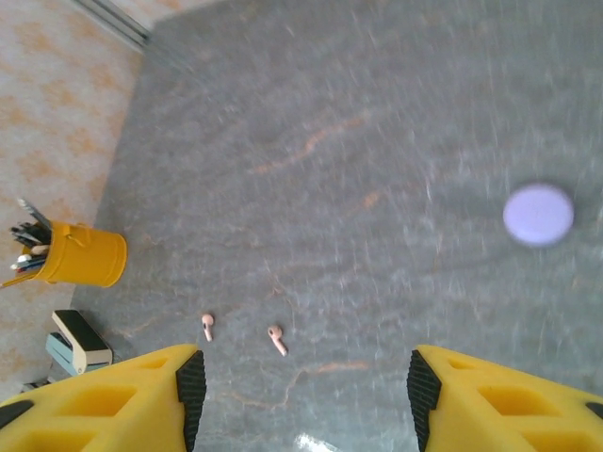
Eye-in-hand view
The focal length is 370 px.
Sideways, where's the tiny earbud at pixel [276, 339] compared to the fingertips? Left by 3.2 cm.
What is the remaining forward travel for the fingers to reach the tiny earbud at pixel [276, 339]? ~24.2 cm.
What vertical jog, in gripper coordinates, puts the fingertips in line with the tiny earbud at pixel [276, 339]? Down by 22.2 cm.
